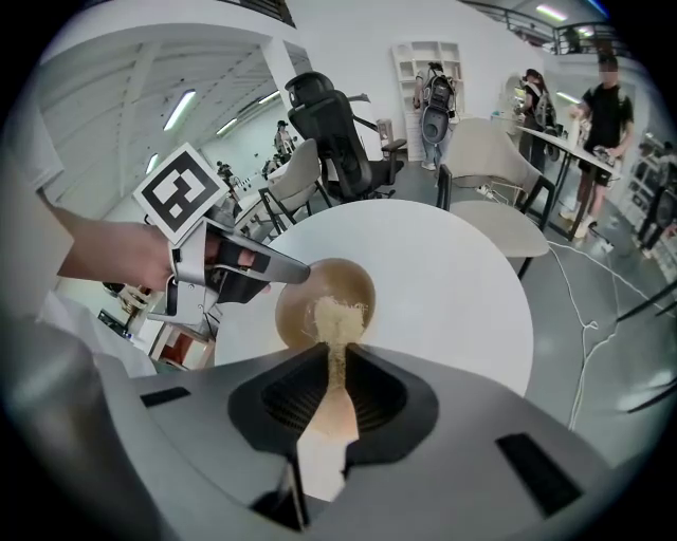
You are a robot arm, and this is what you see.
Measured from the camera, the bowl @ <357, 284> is 18.3cm away.
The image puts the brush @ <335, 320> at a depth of 11.1cm.
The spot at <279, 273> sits 16.6cm from the camera.
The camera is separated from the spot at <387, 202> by 32.9cm.
